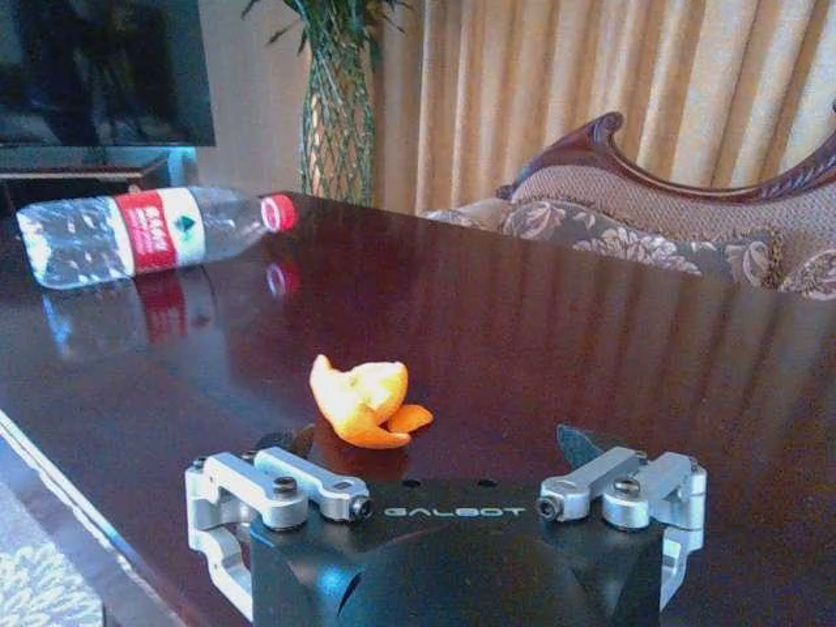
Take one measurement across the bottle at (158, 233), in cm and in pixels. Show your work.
Physical size ≈ 6.3 cm
Edges: (153, 191), (163, 270)
Size in the image = √((163 - 153)² + (270 - 191)²) = 80 px
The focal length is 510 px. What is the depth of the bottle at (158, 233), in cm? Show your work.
Depth = focal length × physical size / size in the image = 510 × 6.3 / 80 = 40.2 cm
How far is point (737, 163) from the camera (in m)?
1.814
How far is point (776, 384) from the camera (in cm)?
28.0
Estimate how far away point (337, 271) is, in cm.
44.0
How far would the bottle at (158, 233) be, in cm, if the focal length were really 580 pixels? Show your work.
Depth = focal length × physical size / size in the image = 580 × 6.3 / 80 = 45.7 cm
